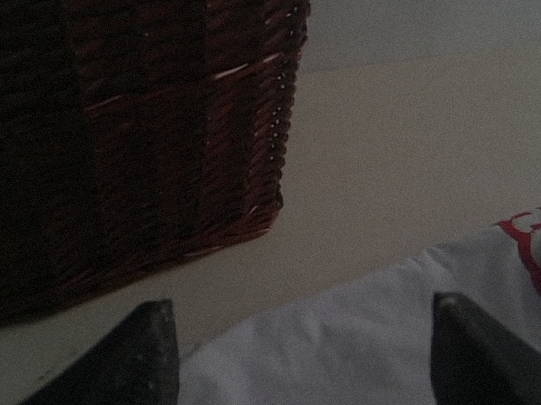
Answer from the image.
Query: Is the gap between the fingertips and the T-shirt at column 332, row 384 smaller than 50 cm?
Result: yes
